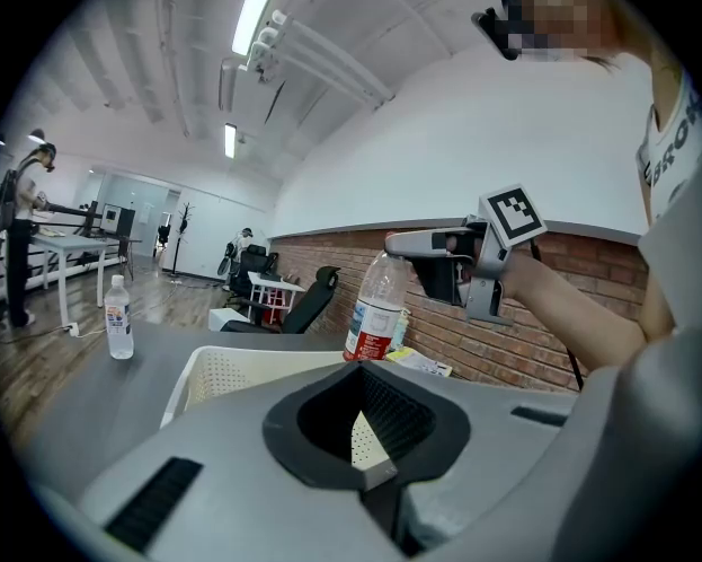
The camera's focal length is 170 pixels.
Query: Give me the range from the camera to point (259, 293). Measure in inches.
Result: 93.6 inches
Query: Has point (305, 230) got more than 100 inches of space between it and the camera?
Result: no
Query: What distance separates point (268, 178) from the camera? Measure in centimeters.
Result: 402.6 centimeters
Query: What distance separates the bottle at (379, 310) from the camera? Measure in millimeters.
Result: 214 millimeters
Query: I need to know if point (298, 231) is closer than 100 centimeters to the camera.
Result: no
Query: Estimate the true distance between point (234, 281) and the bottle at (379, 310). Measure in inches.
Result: 116.9 inches
